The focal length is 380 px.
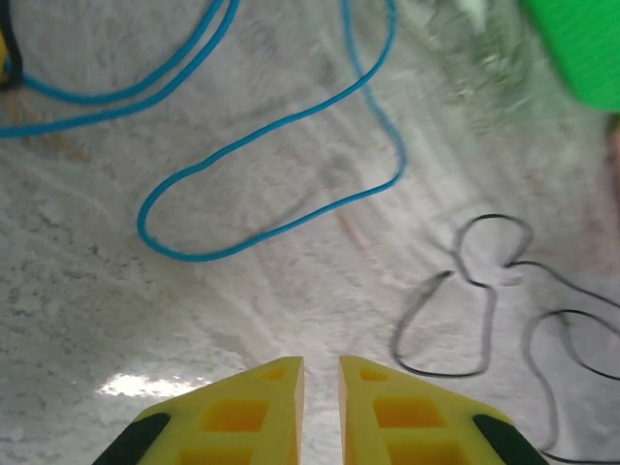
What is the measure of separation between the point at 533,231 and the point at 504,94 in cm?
8.7

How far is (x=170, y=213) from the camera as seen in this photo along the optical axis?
100 millimetres

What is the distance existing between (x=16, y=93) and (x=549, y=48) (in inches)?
8.92

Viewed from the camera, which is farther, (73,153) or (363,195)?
(363,195)

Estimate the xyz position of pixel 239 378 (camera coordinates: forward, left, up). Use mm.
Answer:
(76, 15, -29)

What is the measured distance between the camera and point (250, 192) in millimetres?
113

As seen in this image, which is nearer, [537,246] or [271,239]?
[271,239]

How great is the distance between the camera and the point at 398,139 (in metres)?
0.146

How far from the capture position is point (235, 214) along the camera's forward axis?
111 mm

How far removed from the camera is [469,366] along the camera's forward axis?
20.6 centimetres

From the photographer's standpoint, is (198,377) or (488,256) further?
(488,256)

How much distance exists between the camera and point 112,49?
8.6 cm

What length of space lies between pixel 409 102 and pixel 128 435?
137mm

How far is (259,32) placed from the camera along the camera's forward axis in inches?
4.18

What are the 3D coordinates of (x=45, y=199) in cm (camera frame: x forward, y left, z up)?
(8.3, 6.0, 0.8)

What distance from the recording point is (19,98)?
0.256ft

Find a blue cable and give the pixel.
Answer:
[282,194]

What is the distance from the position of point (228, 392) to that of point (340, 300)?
0.075m
